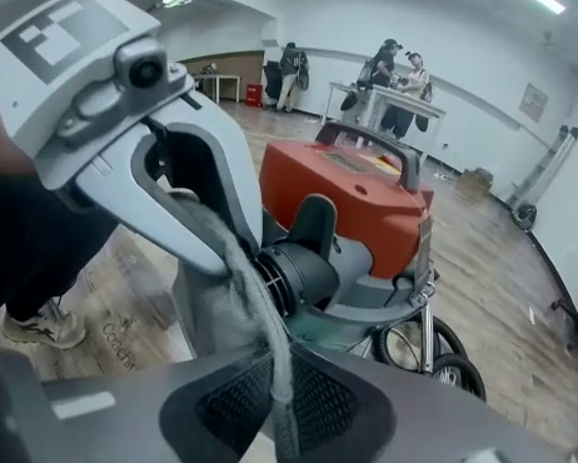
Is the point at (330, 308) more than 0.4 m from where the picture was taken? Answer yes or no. No
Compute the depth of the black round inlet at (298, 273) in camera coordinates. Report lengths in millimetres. 130 mm
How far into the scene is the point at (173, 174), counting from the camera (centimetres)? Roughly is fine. 13 cm
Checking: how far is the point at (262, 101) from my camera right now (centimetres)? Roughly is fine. 392 cm
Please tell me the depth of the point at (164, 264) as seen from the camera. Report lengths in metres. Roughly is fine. 0.54 m
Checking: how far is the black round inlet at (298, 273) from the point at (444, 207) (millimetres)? 1850 mm
